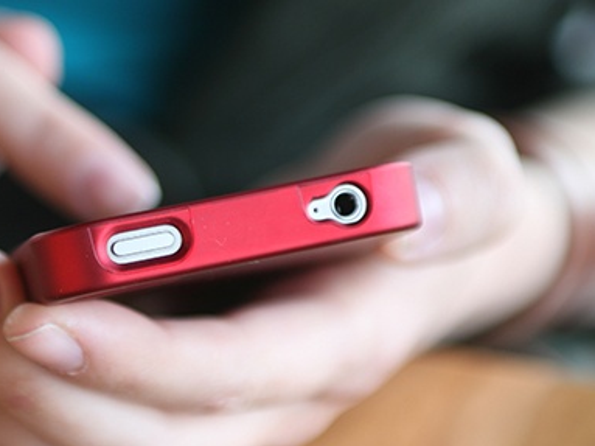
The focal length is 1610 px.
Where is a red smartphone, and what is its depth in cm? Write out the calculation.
Pixel: (221, 235)
Edges: (22, 272), (414, 198)
Apparent span = sqrt((414 - 22)^2 + (272 - 198)^2) = 399 px
Actual span ≈ 6.0 cm
Depth = focal length * actual span / apparent span = 1610 * 6.0 / 399 = 24.2 cm
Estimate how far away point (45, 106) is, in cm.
35.0
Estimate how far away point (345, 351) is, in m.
0.29
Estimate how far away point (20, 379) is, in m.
0.27
